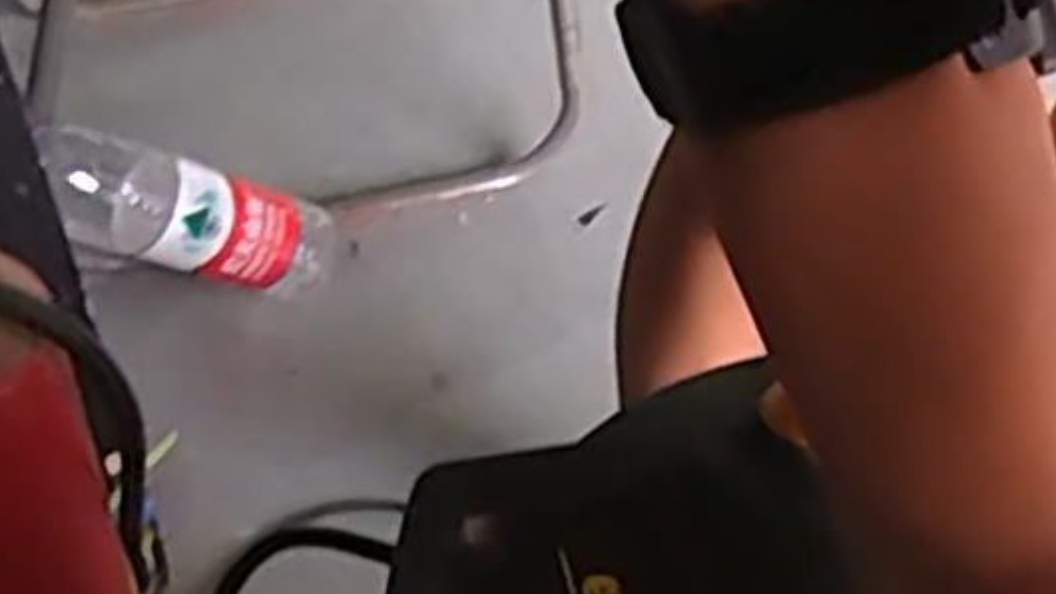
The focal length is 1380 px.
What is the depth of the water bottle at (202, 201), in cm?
108.4
